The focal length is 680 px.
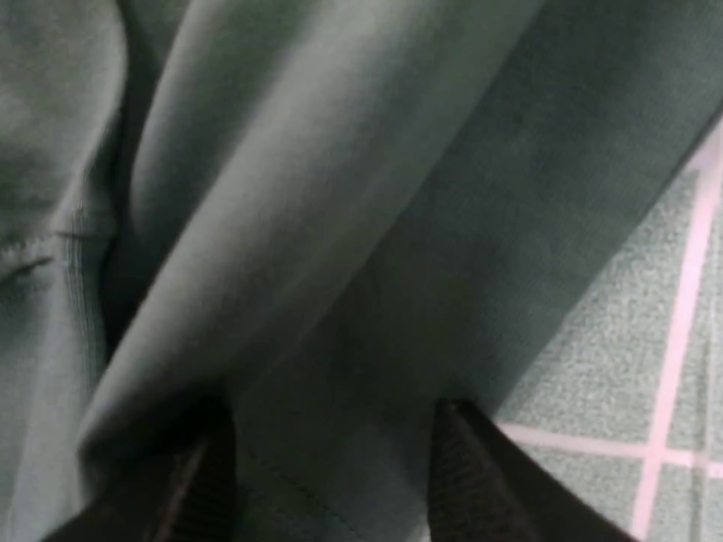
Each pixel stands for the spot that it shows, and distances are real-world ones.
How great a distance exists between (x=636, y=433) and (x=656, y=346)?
0.015 m

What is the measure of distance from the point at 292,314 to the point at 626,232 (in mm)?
50

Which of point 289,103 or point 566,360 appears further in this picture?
point 566,360

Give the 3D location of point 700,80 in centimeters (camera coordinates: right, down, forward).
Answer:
(4.3, -2.4, 9.0)

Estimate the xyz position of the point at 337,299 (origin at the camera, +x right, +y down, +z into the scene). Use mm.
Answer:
(-4, 5, 109)

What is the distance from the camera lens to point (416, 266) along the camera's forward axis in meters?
0.105

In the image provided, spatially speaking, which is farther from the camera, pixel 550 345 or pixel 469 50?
pixel 550 345

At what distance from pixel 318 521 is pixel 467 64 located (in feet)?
0.270

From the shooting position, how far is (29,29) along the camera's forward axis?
10.4 cm

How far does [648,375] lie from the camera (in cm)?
10.7

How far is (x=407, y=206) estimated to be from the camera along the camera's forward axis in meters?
0.102

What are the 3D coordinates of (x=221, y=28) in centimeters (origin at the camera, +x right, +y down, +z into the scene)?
(-1.9, -3.4, 9.4)

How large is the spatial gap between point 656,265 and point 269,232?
0.056 m

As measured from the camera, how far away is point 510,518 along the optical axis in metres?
0.080

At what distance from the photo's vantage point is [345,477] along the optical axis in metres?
0.119

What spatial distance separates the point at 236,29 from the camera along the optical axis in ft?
0.309

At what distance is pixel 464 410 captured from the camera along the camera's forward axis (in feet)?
0.362

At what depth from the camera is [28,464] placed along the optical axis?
12.0 centimetres

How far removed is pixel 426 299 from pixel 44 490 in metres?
0.076

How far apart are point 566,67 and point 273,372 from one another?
6.4 centimetres
